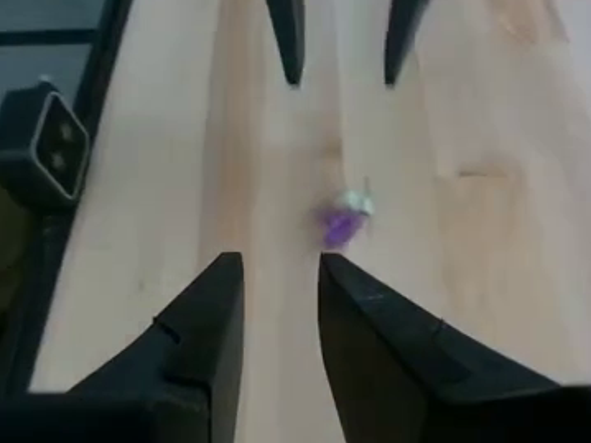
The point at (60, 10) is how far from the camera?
1644 millimetres

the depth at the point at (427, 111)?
298 millimetres

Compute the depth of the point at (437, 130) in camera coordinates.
291 millimetres

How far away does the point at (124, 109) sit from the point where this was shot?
308 millimetres

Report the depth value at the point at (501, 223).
262 millimetres

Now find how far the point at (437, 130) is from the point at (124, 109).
178 millimetres

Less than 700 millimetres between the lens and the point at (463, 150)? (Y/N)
Y

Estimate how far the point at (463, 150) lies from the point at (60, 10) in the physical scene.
1732 millimetres

